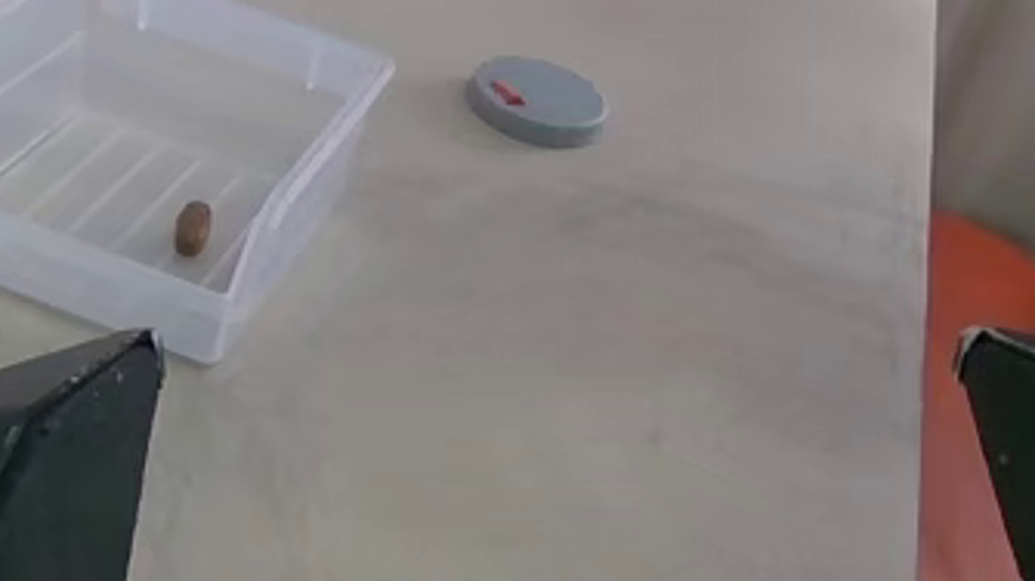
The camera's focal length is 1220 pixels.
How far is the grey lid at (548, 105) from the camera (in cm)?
42.1
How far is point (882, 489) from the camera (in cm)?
31.2
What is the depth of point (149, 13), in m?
0.351
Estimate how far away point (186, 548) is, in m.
0.246
